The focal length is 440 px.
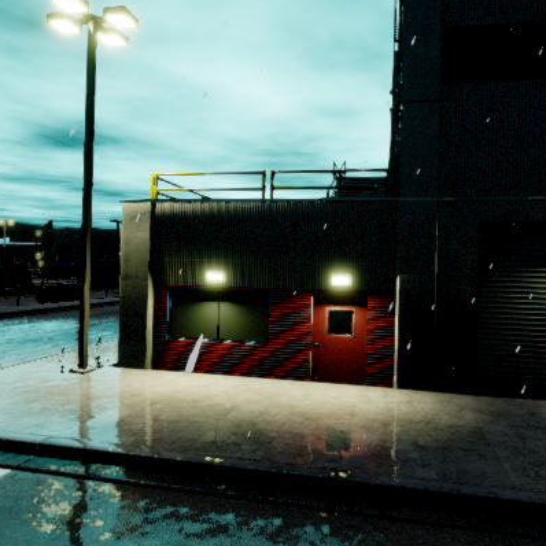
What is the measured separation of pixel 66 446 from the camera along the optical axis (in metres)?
7.51

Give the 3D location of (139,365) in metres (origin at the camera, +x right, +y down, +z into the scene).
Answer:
(-3.84, 2.70, 13.13)

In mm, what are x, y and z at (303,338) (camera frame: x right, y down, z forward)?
(887, 1790, 12052)

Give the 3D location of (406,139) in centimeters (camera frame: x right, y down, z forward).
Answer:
(349, -346, 1111)

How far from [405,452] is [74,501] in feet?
16.6

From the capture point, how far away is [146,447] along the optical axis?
7.42m

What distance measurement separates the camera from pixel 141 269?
13.1 meters

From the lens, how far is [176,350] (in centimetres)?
1305

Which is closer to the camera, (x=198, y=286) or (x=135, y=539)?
(x=135, y=539)

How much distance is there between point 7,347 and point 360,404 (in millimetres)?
14416

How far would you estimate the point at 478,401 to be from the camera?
10150 mm

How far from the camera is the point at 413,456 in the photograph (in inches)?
280

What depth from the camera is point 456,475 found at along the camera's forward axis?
6.44 meters

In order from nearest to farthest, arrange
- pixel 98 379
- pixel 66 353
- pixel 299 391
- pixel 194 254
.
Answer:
pixel 299 391 < pixel 98 379 < pixel 194 254 < pixel 66 353

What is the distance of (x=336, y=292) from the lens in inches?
465

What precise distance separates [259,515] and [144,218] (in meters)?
9.32

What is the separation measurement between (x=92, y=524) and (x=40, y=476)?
1835mm

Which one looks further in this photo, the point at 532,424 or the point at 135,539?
the point at 532,424

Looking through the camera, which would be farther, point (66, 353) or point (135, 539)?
point (66, 353)

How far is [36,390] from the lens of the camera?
1087 cm

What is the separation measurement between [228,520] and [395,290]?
7319 millimetres

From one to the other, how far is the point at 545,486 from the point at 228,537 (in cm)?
448

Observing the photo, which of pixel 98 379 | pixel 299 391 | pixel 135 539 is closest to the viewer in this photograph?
pixel 135 539
